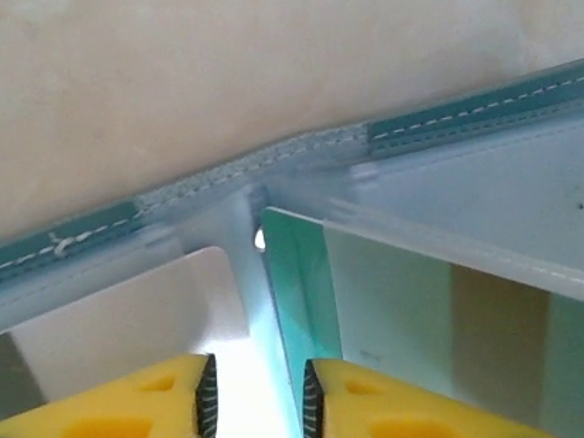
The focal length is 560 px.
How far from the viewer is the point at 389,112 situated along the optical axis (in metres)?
0.108

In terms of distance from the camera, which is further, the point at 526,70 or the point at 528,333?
the point at 526,70

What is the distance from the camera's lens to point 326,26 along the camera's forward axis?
0.311 feet

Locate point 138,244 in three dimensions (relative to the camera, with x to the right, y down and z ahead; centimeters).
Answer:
(-2.6, 0.4, 9.4)

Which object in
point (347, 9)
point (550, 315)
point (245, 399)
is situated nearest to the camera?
point (550, 315)

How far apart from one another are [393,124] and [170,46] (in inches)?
1.73

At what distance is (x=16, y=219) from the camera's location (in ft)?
0.281

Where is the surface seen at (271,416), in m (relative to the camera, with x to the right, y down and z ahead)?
(-0.005, 0.042, 0.121)

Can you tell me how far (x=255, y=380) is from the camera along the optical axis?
11.5 centimetres

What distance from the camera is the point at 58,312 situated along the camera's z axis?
0.090 metres

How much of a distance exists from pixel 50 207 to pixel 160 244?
1.9cm

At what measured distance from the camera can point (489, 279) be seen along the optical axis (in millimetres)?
76

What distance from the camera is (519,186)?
0.117 metres

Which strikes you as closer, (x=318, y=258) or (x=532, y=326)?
(x=532, y=326)

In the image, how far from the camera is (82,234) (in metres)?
0.089

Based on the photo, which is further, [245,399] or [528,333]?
[245,399]

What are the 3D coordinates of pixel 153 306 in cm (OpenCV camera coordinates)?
(-2.4, 1.5, 9.8)

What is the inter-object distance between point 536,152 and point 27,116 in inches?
3.84

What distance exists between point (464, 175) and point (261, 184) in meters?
0.041

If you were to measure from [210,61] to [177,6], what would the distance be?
1.0 cm

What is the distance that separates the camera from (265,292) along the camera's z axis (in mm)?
109

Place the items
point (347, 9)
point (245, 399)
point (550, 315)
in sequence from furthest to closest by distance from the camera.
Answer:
point (245, 399)
point (347, 9)
point (550, 315)
